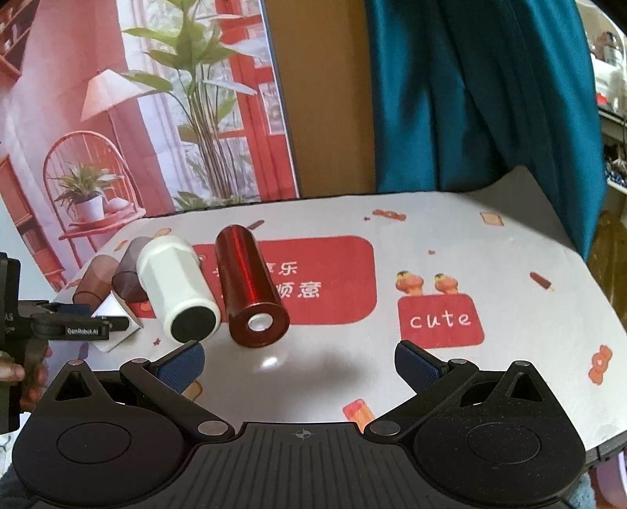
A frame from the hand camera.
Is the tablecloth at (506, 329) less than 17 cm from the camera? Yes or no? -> No.
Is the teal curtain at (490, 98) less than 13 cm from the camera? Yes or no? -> No.
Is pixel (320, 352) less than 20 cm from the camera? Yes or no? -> No.
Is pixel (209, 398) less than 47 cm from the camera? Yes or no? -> Yes.
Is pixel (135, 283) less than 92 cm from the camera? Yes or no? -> Yes.
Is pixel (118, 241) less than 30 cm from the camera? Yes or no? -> No.
